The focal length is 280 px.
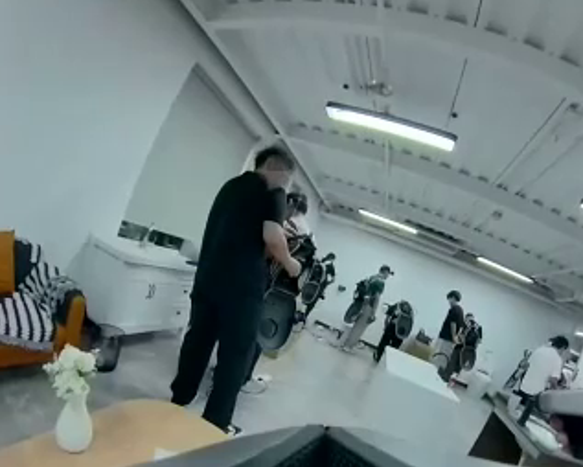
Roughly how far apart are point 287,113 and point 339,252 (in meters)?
2.894

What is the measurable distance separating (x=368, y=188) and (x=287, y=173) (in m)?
3.461

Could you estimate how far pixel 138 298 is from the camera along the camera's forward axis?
199.1 centimetres

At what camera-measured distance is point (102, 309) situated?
1.775 m

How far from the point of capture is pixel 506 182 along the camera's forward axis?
8.876 feet

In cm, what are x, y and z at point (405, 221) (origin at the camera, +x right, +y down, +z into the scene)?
(209.0, -27.1, 492.3)

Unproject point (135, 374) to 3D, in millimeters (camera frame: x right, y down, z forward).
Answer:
(-1146, 948, 1699)

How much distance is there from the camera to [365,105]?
2800 millimetres

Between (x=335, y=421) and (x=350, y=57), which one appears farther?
(x=350, y=57)

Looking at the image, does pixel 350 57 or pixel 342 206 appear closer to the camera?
pixel 350 57

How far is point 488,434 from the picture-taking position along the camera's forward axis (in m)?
1.386

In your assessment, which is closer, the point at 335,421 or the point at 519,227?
the point at 335,421

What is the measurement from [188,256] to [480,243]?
468.8 centimetres

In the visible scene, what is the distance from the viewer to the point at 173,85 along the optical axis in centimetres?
227.8

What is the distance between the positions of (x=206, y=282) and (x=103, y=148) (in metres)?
1.347

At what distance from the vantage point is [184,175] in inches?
114.94

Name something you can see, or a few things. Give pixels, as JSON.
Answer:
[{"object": "vase", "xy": [70, 405]}]

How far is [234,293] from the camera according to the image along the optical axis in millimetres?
1468
